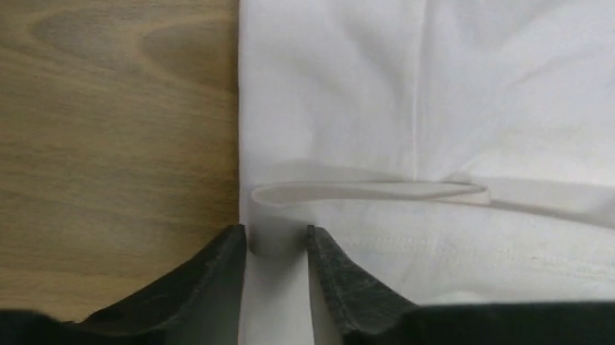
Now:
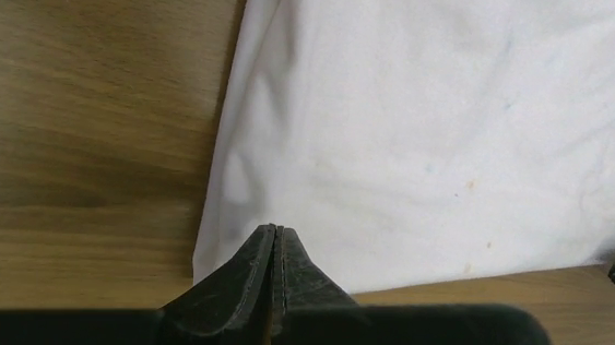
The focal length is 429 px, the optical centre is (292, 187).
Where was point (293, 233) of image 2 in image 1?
on the gripper
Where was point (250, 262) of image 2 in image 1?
on the gripper
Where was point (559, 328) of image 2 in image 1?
out of view
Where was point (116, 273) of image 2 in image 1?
out of view
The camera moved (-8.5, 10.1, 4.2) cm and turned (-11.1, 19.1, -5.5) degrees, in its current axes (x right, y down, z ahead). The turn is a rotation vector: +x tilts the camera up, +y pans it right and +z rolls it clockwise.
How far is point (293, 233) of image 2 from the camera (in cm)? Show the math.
Match in image 1: it moves with the camera, so can't triangulate
Estimated depth: about 13.5 cm
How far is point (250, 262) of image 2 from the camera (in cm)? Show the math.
Match in image 1: it moves with the camera, so can't triangulate
Estimated depth: about 10.6 cm
